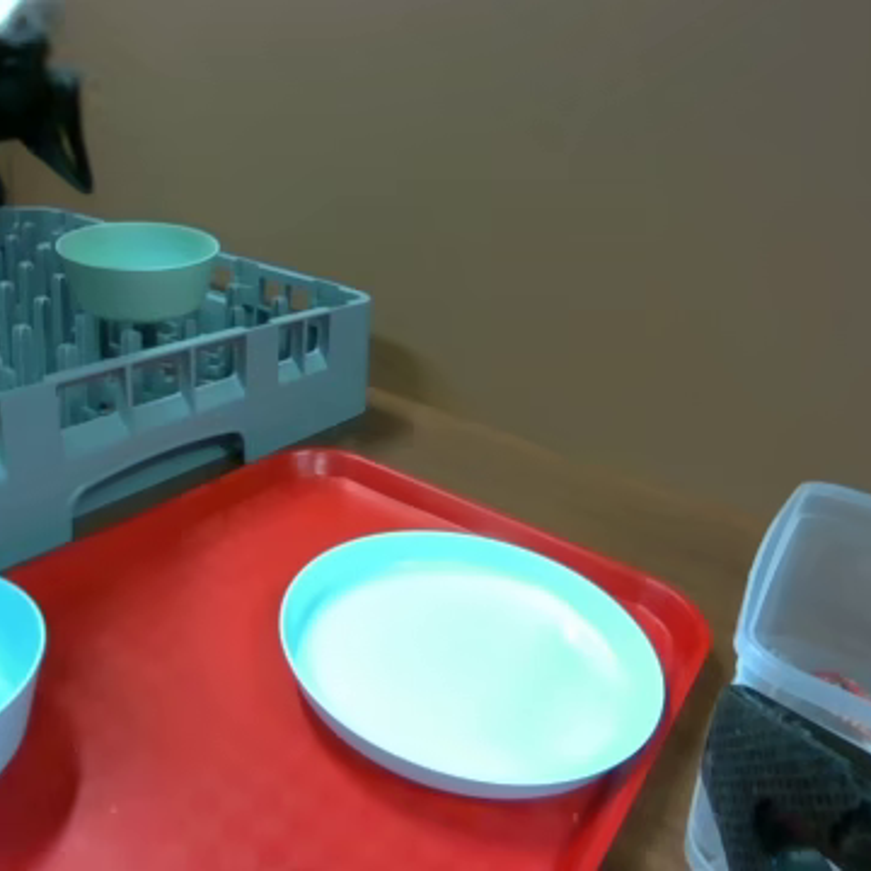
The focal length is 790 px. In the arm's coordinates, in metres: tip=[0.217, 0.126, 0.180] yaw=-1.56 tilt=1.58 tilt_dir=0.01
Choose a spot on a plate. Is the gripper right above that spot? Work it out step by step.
Plate: pixel (473, 664)
Spot straight below the gripper: below the picture
Offset right in the picture ≈ 0.089 m
Offset up in the picture ≈ 0.237 m
Picture right, in the arm's axes = (cos(yaw), sin(yaw)) = (cos(-1.56), sin(-1.56)) = (0.011, -1.000)
Picture up, in the arm's axes = (-sin(yaw), cos(yaw)) = (1.000, 0.011)
Move = offset right × picture right + offset up × picture up = 0.089 × (0.011, -1.000) + 0.237 × (1.000, 0.011) = (0.238, -0.086) m
Goal = tip + move = (0.217, 0.126) + (0.238, -0.086) = (0.455, 0.040) m
Length of the move = √(0.238² + (-0.086)²) = 0.253 m
Lined up (within 0.02 m)? 0.253 ≥ 0.02, so no
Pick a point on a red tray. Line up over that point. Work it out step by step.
Red tray: pixel (182, 773)
Spot straight below the gripper: below the picture
Offset right in the picture ≈ -0.042 m
Offset up in the picture ≈ 0.160 m
Picture right, in the arm's axes = (cos(yaw), sin(yaw)) = (cos(-1.56), sin(-1.56)) = (0.011, -1.000)
Picture up, in the arm's axes = (-sin(yaw), cos(yaw)) = (1.000, 0.011)
Move = offset right × picture right + offset up × picture up = -0.042 × (0.011, -1.000) + 0.160 × (1.000, 0.011) = (0.160, 0.044) m
Goal = tip + move = (0.217, 0.126) + (0.160, 0.044) = (0.377, 0.170) m
Length of the move = √(0.160² + 0.044²) = 0.166 m
Lined up before the move (within 0.02 m)? 0.166 ≥ 0.02, so no
